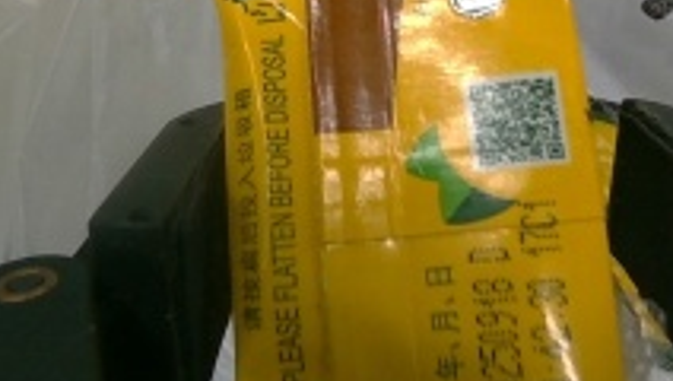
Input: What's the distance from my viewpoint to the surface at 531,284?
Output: ~6.7 centimeters
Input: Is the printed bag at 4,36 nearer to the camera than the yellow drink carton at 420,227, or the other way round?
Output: The yellow drink carton
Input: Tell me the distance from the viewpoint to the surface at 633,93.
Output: ~16.8 centimeters
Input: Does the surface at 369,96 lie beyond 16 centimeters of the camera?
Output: Nope
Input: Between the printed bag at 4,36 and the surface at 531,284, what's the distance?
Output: ~10.8 centimeters
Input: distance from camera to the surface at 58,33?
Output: ~13.9 centimeters
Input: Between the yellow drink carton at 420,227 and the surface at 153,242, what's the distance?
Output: ~2.6 centimeters
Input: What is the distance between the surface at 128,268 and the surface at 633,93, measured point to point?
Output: ~14.0 centimeters
